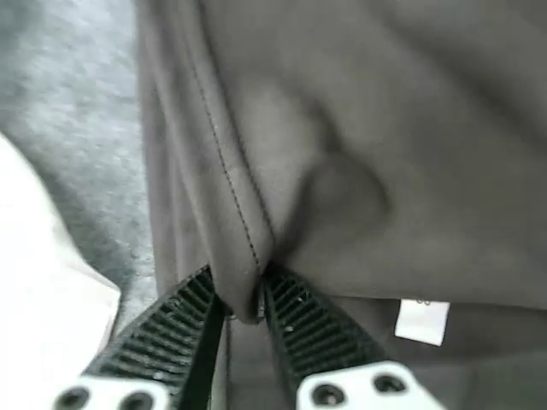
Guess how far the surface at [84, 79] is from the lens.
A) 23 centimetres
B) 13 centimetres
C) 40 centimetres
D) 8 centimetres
B
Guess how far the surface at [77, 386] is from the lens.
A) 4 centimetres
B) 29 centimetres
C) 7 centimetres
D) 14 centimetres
C
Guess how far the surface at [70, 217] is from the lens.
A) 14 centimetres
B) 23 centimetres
A
